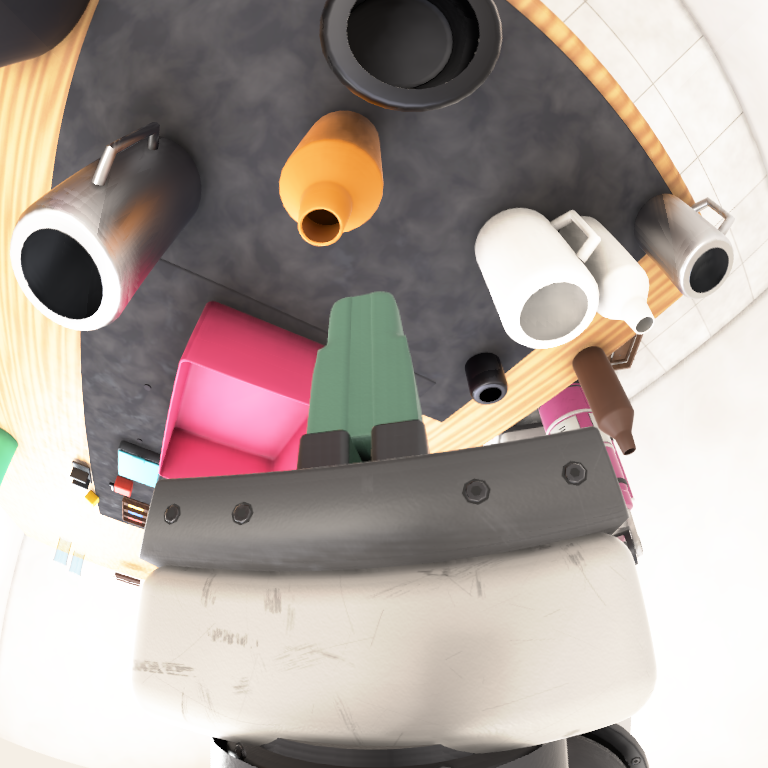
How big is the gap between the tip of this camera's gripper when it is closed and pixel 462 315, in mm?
384

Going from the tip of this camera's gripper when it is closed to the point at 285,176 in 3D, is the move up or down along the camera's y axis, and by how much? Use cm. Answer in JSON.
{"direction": "up", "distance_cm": 11.6}

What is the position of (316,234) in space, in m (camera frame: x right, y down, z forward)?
(-0.038, -0.085, 0.204)

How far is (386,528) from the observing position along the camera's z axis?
60 millimetres

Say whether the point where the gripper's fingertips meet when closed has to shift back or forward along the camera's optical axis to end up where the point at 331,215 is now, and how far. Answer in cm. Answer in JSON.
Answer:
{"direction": "forward", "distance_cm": 14.1}

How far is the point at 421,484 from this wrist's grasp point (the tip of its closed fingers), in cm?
7.5

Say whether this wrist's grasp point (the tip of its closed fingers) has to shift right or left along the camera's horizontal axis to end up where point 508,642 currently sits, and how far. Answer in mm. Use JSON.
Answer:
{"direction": "right", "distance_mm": 21}

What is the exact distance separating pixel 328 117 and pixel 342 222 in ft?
0.546

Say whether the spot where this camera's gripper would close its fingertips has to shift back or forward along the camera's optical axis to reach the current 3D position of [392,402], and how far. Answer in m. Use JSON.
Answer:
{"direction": "back", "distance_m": 0.045}

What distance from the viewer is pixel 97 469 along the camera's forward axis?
81.9 centimetres

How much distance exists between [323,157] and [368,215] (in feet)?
0.171

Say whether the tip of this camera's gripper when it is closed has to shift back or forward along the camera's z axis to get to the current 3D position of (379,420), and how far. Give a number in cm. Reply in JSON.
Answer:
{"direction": "back", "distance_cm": 4.8}

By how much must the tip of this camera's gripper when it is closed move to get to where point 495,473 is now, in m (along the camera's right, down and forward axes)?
(0.023, 0.031, -0.068)

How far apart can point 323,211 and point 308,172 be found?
0.074 m

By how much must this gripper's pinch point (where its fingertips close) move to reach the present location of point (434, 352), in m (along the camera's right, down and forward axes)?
(0.076, -0.029, 0.411)

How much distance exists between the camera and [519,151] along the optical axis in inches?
12.75

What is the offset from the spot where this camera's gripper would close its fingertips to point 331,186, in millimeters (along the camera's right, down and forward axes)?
(-26, -95, 63)

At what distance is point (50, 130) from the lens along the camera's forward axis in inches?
9.75

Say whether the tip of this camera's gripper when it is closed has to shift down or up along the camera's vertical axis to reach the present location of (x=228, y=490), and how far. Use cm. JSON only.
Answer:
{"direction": "down", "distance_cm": 3.7}

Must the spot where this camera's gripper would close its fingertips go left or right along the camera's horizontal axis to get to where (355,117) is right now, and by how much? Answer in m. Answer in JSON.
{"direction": "left", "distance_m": 0.021}
